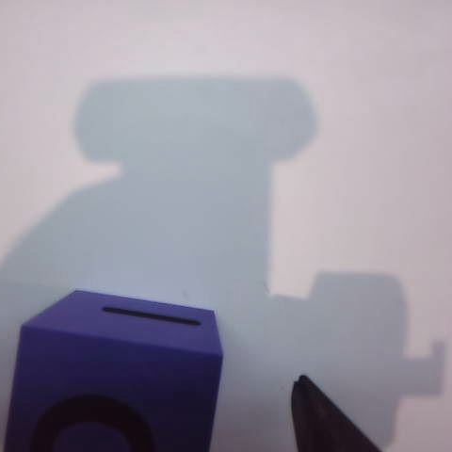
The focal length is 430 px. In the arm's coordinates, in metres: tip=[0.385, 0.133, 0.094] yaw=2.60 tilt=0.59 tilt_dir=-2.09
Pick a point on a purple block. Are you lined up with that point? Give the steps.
Purple block: pixel (118, 374)
Where the gripper would land: (142, 380)
Gap right in the picture: about -0.005 m
Gap up in the picture: about 0.001 m
Picture right, in the arm's axes = (cos(yaw), sin(yaw)) = (cos(2.60), sin(2.60)) = (-0.857, 0.516)
Picture up, in the arm's axes = (-sin(yaw), cos(yaw)) = (-0.516, -0.857)
Move = gap right * picture right + gap up * picture up = -0.005 * (-0.857, 0.516) + 0.001 * (-0.516, -0.857) = (0.004, -0.003) m
Target = tip + move = (0.385, 0.133) + (0.004, -0.003) = (0.389, 0.130) m
Length of the move = sqrt(0.004^2 + (-0.003)^2) = 0.005 m
Lined up (within 0.02 m)? 0.005 < 0.02, so yes
